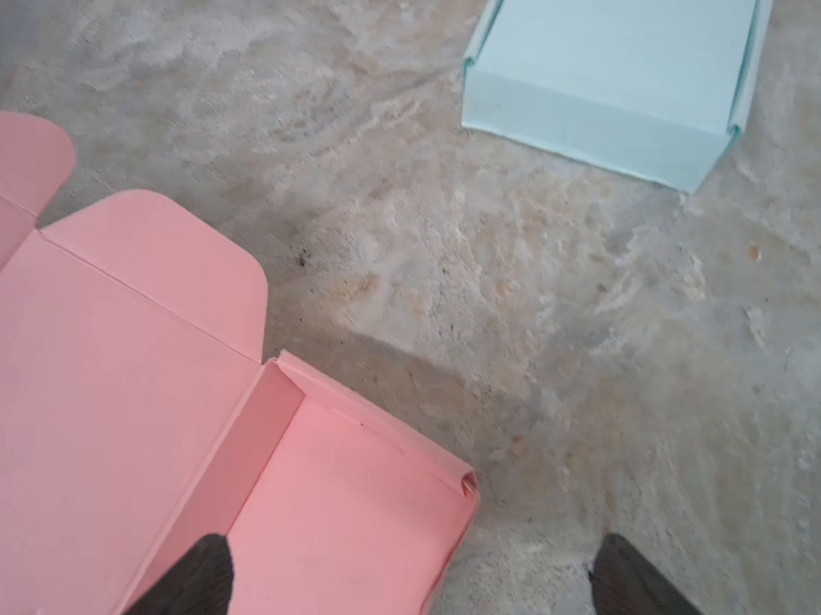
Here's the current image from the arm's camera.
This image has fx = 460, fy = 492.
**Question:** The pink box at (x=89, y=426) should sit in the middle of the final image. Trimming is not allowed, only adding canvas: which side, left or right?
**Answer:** Left.

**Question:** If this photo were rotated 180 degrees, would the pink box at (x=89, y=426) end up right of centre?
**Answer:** Yes.

